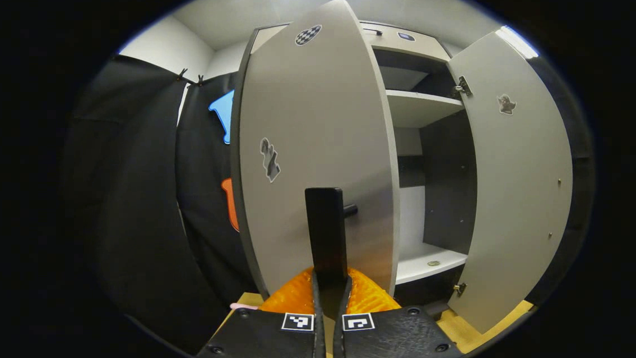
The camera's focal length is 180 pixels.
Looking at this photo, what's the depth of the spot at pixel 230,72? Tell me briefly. 72 cm.
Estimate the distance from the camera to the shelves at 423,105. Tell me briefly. Looks like 30 cm.
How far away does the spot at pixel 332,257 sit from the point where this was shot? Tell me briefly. The depth is 11 cm.
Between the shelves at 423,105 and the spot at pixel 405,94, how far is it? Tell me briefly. Around 7 cm, point to point.
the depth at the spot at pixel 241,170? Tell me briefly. Depth: 25 cm.
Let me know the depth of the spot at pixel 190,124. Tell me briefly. The depth is 69 cm.
